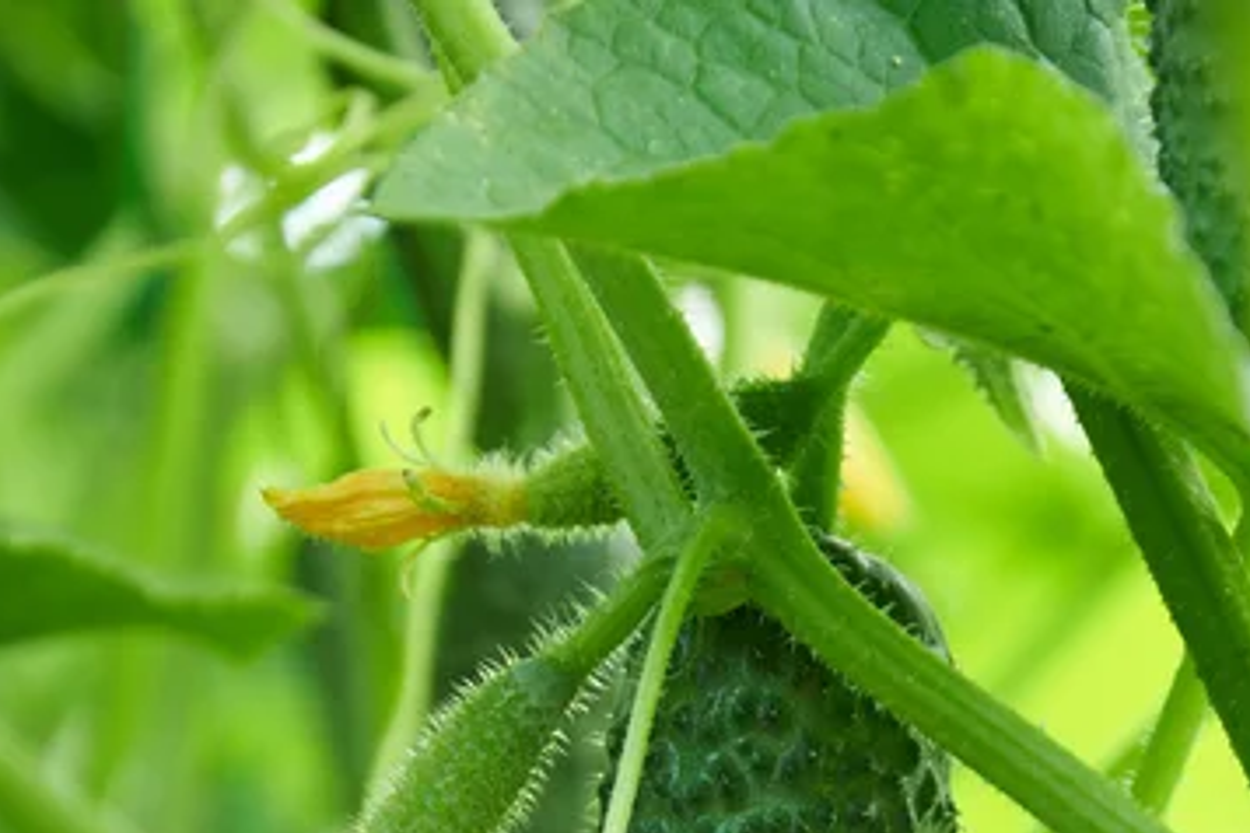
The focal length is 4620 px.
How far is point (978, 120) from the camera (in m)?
0.366
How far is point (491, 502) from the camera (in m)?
0.433
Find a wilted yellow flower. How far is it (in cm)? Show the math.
Position in the image: (400, 505)
Endpoints: (271, 509), (523, 498)
Apparent span = sqrt((523 - 271)^2 + (509 - 498)^2) = 252 px
True span ≈ 2.4 cm
Distance = focal length * true span / apparent span = 4620 * 2.4 / 252 = 44.0 cm
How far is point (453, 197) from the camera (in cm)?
36.7
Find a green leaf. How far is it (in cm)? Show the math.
Position in the image: (891, 218)
Endpoints: (421, 134), (1220, 302)
Apparent span = sqrt((1220 - 421)^2 + (302 - 134)^2) = 816 px
True span ≈ 6.6 cm
Distance = focal length * true span / apparent span = 4620 * 6.6 / 816 = 37.4 cm
